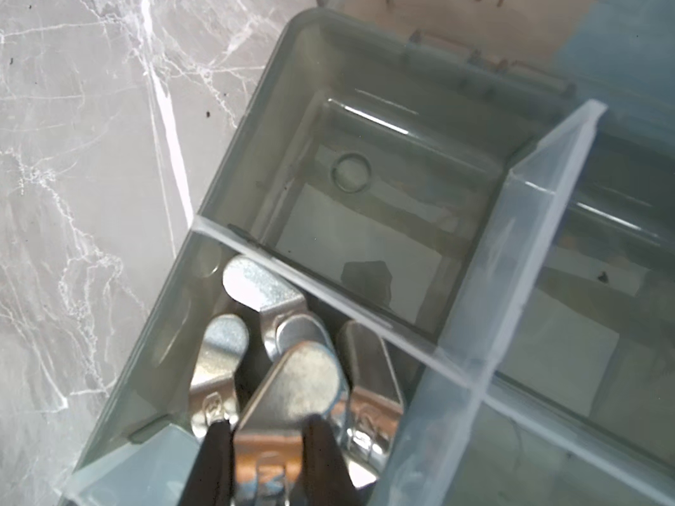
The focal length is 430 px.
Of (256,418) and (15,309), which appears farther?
(15,309)

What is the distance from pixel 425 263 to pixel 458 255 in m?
0.01

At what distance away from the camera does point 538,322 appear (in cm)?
15.0

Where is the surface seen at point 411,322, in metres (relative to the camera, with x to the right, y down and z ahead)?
(0.023, 0.021, 0.151)

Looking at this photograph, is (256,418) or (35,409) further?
(35,409)

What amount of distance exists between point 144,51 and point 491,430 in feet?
0.61

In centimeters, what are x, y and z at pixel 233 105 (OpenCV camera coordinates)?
(-4.2, -5.6, 16.3)

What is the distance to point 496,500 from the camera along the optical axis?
0.15 meters

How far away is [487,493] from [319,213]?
0.316 feet

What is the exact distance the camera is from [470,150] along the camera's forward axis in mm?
150

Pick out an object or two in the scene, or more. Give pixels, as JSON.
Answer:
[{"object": "box", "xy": [247, 127]}]

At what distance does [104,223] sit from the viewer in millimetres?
163

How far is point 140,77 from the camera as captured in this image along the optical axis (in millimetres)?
166

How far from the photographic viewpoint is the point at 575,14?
157 millimetres

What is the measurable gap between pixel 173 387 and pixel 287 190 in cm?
7.4

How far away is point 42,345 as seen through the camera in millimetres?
161

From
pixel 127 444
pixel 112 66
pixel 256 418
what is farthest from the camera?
pixel 112 66

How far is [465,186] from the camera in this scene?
15.3 cm
